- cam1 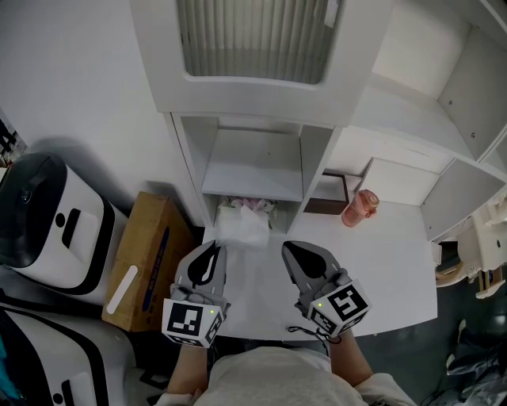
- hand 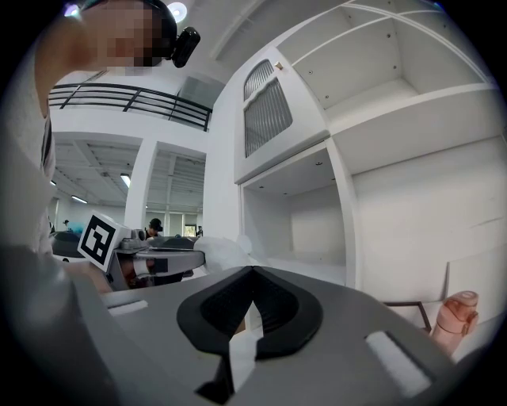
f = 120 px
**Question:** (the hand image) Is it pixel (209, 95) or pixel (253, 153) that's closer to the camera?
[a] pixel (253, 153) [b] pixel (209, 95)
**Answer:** [a]

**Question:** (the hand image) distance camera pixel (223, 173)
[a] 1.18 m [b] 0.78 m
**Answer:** [a]

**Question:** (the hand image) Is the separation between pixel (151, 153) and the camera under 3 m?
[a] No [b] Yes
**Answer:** [b]

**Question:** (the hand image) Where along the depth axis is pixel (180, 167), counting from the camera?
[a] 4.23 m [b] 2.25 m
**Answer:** [b]

